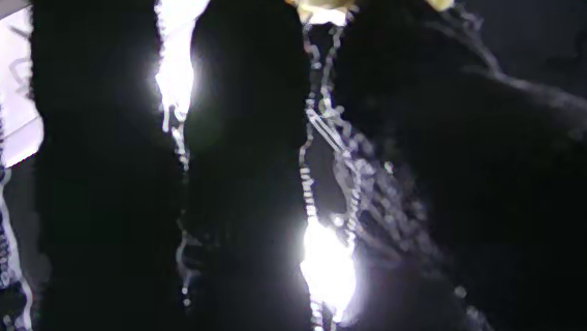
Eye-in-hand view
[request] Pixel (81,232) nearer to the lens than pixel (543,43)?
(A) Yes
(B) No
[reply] A
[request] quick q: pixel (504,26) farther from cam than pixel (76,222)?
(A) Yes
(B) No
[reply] A
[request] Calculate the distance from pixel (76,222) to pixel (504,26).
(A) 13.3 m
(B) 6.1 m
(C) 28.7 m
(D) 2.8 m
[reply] D
